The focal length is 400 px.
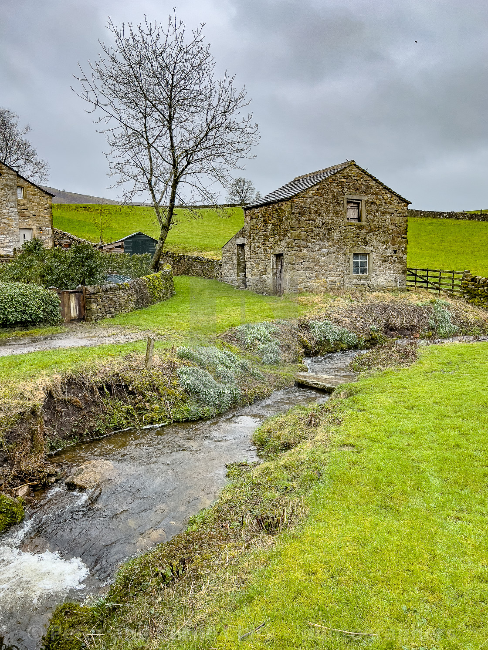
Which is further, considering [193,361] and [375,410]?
[193,361]

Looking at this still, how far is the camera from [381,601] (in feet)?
11.5

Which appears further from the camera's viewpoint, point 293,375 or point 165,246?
point 165,246

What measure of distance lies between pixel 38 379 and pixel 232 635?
661cm

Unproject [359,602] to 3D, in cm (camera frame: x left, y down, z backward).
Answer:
(-101, 242, -353)

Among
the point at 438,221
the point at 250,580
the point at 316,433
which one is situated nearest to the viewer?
the point at 250,580

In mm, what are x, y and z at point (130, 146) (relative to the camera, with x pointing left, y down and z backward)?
(6042, -9546, -21641)

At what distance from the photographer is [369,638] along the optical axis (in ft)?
10.4

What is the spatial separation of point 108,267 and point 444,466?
2043cm

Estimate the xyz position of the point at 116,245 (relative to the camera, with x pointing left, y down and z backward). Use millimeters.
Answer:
(11525, -7235, -36750)

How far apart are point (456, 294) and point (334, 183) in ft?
30.8

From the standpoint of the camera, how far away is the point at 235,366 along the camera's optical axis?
1148cm

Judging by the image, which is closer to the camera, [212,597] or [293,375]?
[212,597]

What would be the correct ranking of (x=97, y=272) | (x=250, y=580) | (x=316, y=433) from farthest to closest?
(x=97, y=272), (x=316, y=433), (x=250, y=580)

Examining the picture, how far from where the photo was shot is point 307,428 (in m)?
8.10

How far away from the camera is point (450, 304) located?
19219 millimetres

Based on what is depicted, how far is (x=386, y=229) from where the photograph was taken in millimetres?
22641

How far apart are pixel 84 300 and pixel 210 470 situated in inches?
403

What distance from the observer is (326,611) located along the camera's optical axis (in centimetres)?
347

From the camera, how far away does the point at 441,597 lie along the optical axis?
3518mm

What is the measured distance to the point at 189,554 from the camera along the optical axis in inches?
184

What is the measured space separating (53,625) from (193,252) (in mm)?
38297

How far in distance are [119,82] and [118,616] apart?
22752mm
